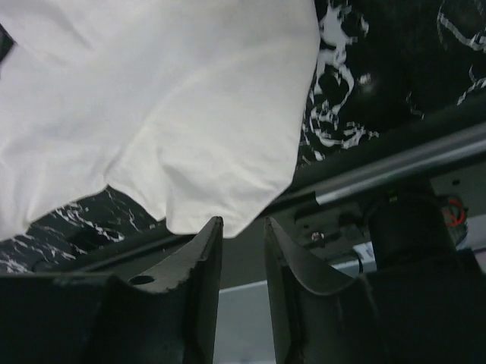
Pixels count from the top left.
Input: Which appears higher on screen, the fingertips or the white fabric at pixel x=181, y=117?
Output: the white fabric at pixel x=181, y=117
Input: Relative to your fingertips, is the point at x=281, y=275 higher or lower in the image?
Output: lower
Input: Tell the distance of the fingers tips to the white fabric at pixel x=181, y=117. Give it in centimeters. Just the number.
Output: 13.7
